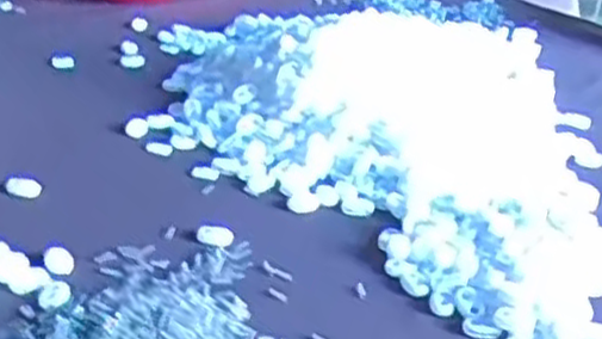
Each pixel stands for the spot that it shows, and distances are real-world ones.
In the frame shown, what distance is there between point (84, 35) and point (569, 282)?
2.000ft

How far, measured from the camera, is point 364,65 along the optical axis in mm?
782

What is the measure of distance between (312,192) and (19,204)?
7.95 inches

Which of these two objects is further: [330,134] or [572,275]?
[330,134]

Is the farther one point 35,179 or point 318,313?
point 35,179

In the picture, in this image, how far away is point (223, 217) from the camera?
627 millimetres

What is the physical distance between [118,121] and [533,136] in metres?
0.351

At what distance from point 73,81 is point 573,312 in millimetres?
537

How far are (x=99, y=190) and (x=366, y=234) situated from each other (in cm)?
19.2

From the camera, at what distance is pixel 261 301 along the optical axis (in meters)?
0.546

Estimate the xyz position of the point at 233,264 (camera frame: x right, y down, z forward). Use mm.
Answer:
(-42, 60, 583)

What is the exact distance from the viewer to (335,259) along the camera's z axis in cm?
59.0

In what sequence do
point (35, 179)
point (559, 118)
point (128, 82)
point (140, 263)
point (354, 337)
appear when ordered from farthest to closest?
point (128, 82), point (559, 118), point (35, 179), point (140, 263), point (354, 337)

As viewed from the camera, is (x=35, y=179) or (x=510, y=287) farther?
(x=35, y=179)

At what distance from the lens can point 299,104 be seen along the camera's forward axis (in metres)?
0.720

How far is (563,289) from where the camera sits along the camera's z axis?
0.538m

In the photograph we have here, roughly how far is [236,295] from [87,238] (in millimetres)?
125

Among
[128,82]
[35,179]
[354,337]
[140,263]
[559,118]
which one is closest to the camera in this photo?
[354,337]

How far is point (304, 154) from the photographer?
69.7cm

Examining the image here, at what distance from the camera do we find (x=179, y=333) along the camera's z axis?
0.496m

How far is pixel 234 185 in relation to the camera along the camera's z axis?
0.680 m

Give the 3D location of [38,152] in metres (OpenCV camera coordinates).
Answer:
(-0.197, -0.013, 0.713)

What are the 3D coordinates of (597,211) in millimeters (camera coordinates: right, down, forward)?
(212, 30, 637)
